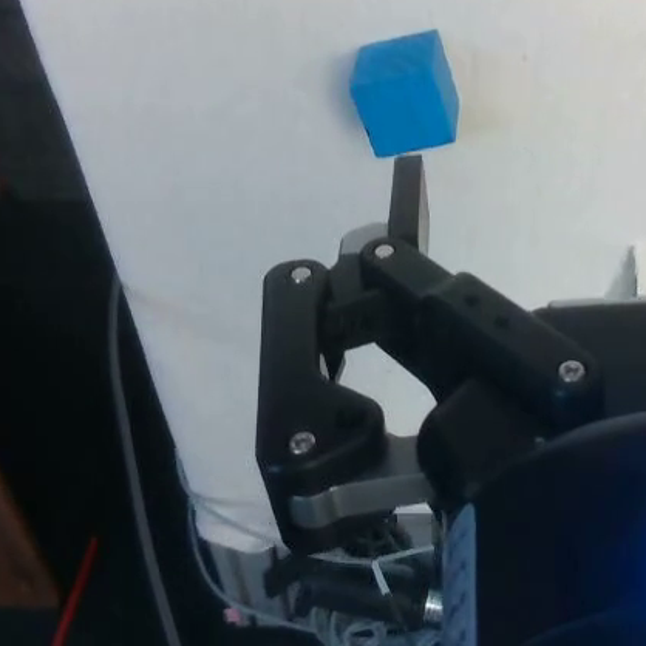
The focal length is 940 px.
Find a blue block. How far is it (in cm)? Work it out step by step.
Location: (402, 88)
Endpoints: (357, 106), (453, 82)
Apparent size = sqrt((453 - 357)**2 + (106 - 82)**2) = 99 px
True size ~ 6.0 cm
Depth = focal length * true size / apparent size = 940 * 6.0 / 99 = 57.0 cm
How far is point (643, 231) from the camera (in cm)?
64.1
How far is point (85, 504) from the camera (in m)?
1.18
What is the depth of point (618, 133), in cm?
59.3
